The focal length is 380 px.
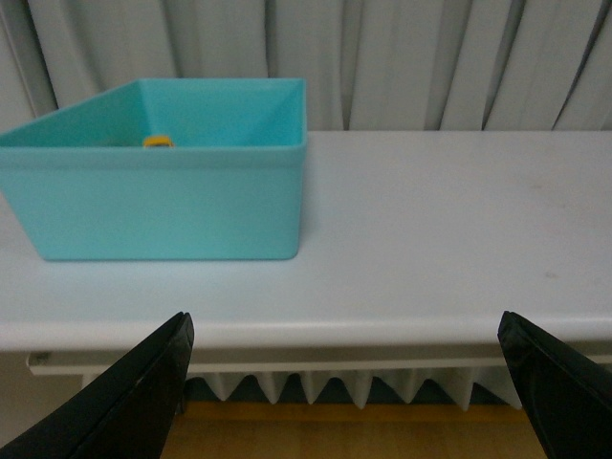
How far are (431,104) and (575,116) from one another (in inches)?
9.86

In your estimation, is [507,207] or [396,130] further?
[396,130]

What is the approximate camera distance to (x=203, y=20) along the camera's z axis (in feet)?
1.852

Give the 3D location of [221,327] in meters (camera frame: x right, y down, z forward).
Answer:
(-0.063, 0.069, 0.285)

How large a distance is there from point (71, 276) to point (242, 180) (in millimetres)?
179

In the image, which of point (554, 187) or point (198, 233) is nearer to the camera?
point (198, 233)

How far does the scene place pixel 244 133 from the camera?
59.9 centimetres

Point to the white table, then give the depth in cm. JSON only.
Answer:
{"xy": [430, 239], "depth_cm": 39.4}

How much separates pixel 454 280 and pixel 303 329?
5.66 inches

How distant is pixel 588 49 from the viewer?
0.614m

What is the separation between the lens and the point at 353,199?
1.571 ft

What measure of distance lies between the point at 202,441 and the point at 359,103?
0.808m

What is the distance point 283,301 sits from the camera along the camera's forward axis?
0.307 metres

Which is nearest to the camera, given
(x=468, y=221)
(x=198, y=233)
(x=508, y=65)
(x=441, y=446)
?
(x=198, y=233)

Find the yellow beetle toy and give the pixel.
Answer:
(159, 142)

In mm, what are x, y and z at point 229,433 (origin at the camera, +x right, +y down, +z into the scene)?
(-180, 466, 890)

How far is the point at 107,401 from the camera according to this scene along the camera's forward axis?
68mm

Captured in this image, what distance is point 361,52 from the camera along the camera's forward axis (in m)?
0.594

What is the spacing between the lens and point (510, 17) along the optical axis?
1.946 feet
